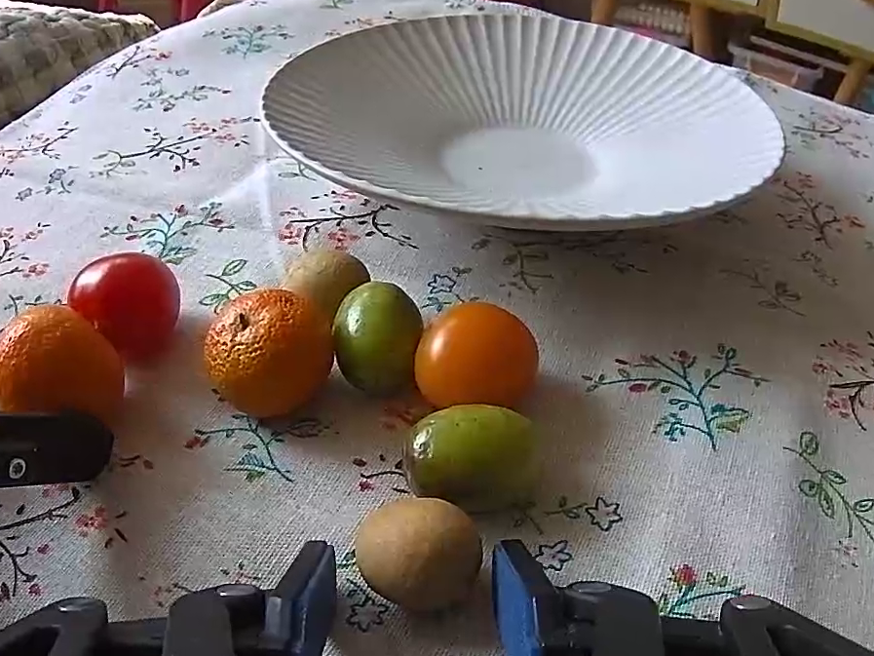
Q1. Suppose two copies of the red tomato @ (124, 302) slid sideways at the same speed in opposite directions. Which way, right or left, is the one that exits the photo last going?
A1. Right

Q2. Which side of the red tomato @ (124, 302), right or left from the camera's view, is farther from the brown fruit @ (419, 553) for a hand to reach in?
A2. Left

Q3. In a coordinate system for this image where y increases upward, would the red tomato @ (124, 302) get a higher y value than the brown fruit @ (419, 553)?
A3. Yes

